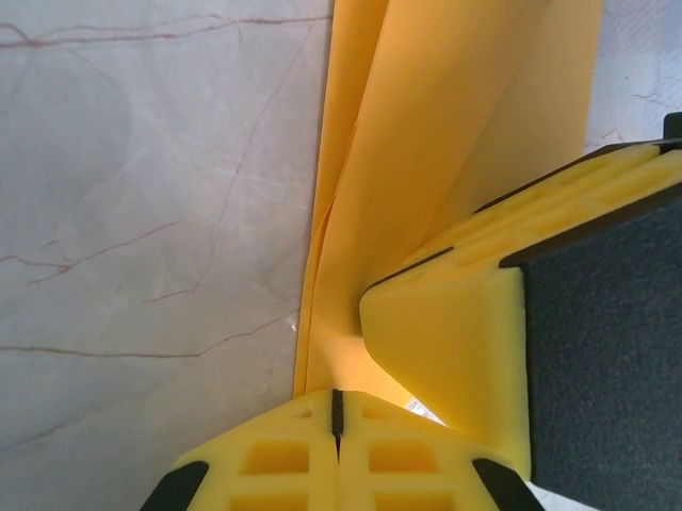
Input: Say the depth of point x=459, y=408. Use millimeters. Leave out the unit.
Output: 70
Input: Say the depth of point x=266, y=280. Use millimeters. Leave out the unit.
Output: 78
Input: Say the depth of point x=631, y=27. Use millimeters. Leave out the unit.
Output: 139
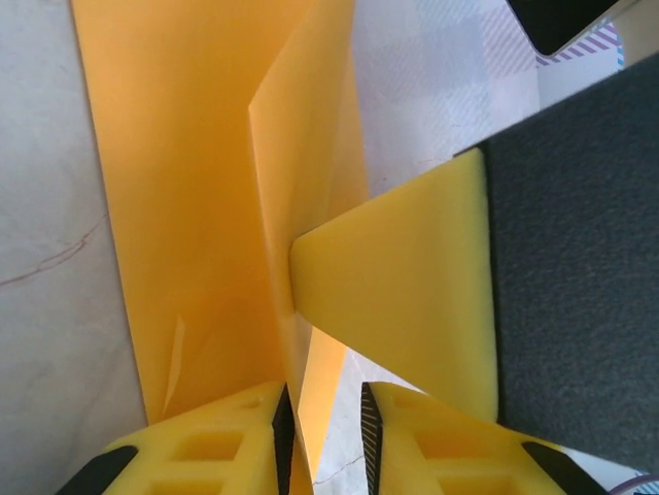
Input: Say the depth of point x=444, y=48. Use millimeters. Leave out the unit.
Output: 216
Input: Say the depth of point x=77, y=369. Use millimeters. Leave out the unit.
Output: 68
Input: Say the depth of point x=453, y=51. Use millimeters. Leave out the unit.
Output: 228
